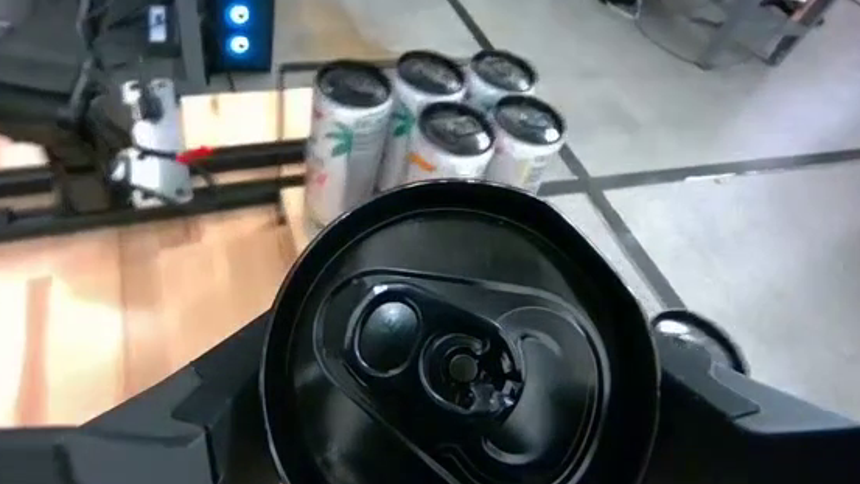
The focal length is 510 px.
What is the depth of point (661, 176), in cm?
209.9
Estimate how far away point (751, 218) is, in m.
2.027
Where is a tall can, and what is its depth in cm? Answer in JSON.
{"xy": [353, 89], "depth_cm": 35.3}
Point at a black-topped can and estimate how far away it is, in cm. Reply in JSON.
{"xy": [453, 136], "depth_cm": 34.1}
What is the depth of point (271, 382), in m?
0.072
